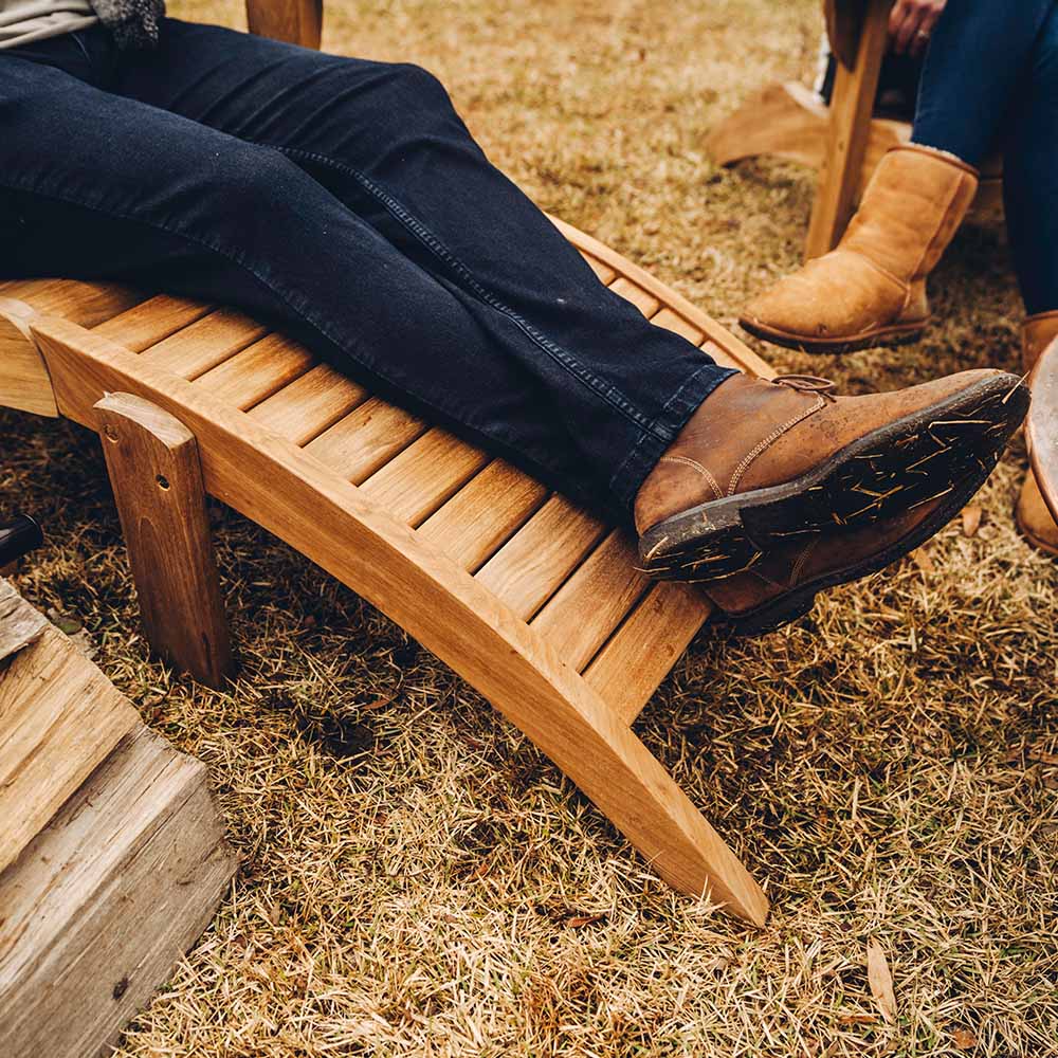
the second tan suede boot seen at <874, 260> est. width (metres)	0.113
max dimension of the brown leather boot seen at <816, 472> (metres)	0.282
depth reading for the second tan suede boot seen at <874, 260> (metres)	1.455
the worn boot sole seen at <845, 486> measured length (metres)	0.290
